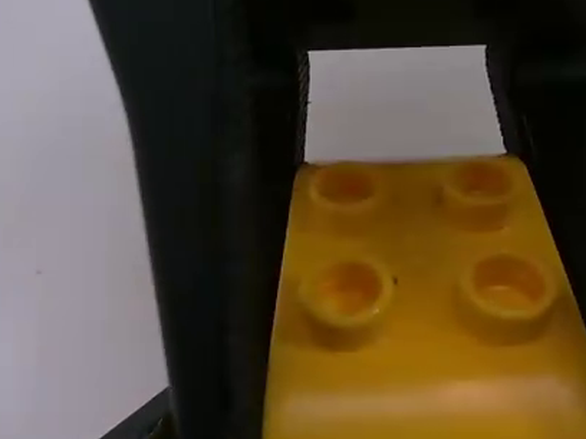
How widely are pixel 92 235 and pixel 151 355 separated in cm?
4.9

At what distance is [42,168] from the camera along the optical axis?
19.6 cm

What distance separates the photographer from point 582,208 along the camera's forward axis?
0.056 metres

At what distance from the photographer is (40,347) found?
141 millimetres

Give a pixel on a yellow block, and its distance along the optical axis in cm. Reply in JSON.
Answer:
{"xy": [437, 393], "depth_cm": 5.1}

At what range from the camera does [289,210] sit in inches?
2.75

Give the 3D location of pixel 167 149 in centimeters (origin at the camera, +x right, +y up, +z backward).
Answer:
(-1.0, 0.6, -4.9)

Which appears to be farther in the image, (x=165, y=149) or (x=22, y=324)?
(x=22, y=324)

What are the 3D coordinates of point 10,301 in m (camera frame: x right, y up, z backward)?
(-0.071, -0.021, -0.154)

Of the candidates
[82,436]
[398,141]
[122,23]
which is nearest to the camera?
[122,23]

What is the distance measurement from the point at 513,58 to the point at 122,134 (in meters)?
0.152

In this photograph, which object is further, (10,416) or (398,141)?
(398,141)

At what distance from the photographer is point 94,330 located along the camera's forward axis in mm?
143

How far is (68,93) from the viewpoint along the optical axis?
0.233 m

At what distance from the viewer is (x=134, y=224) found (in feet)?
0.555

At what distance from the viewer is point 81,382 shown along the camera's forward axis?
0.133 metres

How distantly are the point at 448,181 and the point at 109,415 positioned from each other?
0.094 m

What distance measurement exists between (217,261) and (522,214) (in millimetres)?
35
